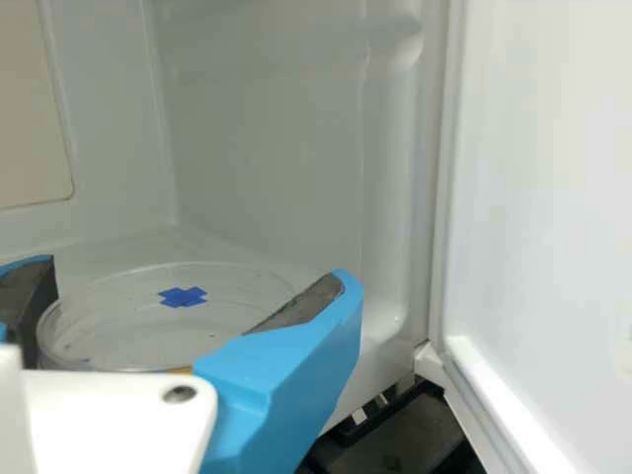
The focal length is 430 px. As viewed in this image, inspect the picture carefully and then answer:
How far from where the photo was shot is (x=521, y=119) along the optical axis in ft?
0.458

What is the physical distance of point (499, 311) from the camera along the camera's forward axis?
0.162 meters

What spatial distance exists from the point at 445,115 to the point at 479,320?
0.085 metres

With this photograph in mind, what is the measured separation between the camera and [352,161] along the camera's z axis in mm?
227

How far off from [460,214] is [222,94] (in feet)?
0.682

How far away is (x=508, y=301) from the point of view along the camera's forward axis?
0.512 feet

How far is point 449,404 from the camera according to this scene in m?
0.215

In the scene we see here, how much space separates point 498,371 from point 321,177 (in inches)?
5.44

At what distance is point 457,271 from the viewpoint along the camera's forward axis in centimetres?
18.7

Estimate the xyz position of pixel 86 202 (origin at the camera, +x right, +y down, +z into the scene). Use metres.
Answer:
(-0.197, -0.029, 0.367)

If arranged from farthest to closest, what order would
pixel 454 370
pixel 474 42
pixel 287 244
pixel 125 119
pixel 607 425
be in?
pixel 125 119 > pixel 287 244 > pixel 454 370 > pixel 474 42 > pixel 607 425

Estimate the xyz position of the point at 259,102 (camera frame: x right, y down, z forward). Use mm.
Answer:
(-40, -88, 282)

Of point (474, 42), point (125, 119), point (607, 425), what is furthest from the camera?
point (125, 119)

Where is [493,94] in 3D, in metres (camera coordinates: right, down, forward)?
(0.061, -0.050, 0.152)

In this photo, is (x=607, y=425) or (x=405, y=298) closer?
(x=607, y=425)

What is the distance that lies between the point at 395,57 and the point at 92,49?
267 mm

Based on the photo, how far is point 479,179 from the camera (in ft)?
0.542

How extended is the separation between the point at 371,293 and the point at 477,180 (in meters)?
0.094

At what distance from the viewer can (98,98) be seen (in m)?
0.353

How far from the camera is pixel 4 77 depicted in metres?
0.311

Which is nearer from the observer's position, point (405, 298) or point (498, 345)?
point (498, 345)

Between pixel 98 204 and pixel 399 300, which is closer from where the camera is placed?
pixel 399 300

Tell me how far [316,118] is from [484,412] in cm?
16.8
